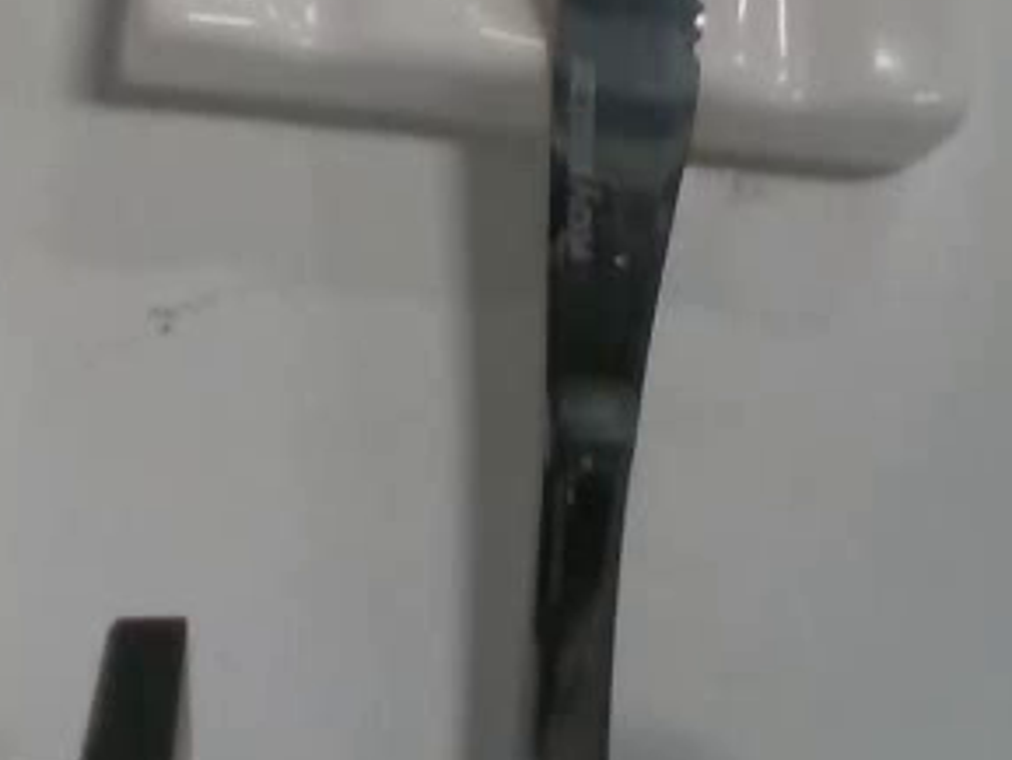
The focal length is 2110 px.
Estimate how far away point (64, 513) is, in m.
0.247
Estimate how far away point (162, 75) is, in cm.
24.9
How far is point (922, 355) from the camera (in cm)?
25.9
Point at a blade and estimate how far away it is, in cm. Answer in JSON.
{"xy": [625, 57], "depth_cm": 24.2}
